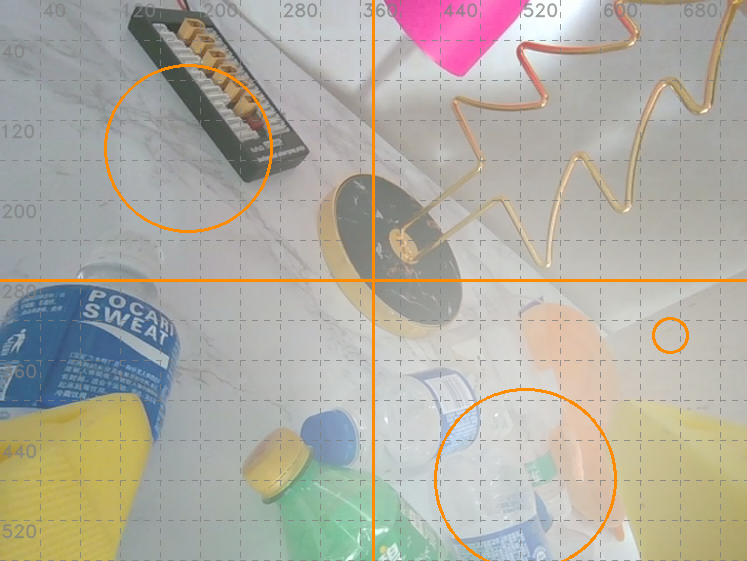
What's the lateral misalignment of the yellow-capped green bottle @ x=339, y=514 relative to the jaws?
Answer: left 17 millimeters
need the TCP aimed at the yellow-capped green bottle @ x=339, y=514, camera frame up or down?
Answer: down
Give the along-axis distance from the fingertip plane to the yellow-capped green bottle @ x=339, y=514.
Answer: 57 millimeters
